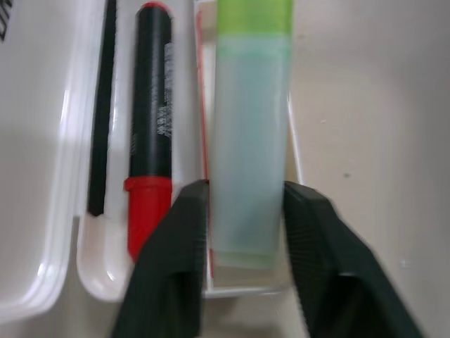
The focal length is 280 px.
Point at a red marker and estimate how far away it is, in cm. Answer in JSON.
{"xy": [149, 120], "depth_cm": 11.4}
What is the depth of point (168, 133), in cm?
11.6
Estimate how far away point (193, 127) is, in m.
0.126
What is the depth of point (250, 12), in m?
0.086
